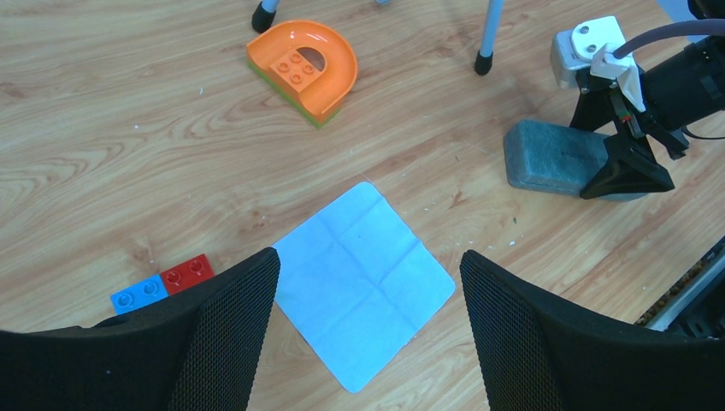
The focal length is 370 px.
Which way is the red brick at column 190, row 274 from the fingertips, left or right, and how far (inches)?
4.9 left

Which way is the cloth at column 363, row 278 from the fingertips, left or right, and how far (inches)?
0.2 left

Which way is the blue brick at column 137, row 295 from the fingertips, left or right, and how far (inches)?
6.1 left

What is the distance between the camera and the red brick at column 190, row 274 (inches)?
10.1

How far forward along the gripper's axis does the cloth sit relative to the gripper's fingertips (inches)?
3.2

